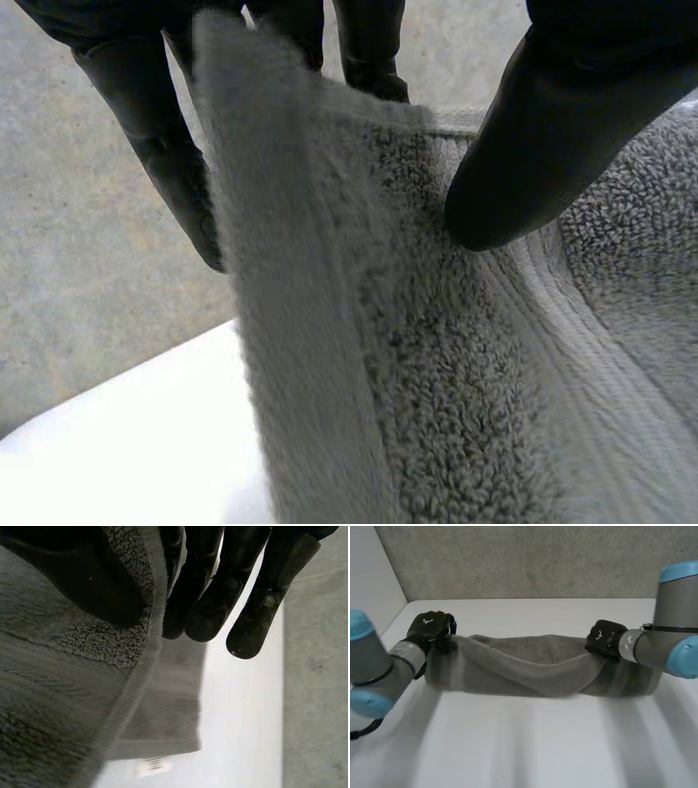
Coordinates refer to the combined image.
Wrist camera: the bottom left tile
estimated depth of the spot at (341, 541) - 0.509 meters
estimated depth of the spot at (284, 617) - 0.576 meters
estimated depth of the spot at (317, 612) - 0.526 meters
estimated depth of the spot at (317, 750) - 0.489 meters
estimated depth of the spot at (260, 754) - 0.477 meters
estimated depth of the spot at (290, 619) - 0.566 meters
